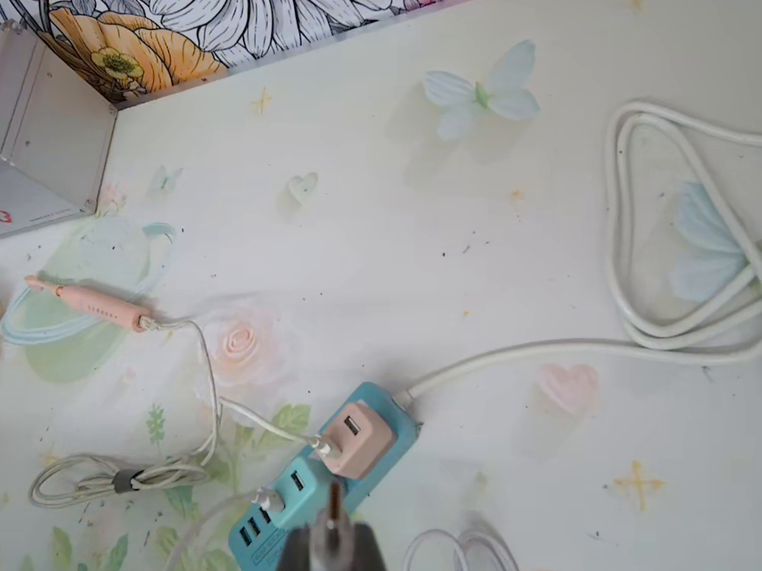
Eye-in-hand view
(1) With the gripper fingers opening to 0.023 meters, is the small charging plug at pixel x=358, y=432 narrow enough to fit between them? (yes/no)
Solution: no
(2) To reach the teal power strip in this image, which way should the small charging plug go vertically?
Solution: down
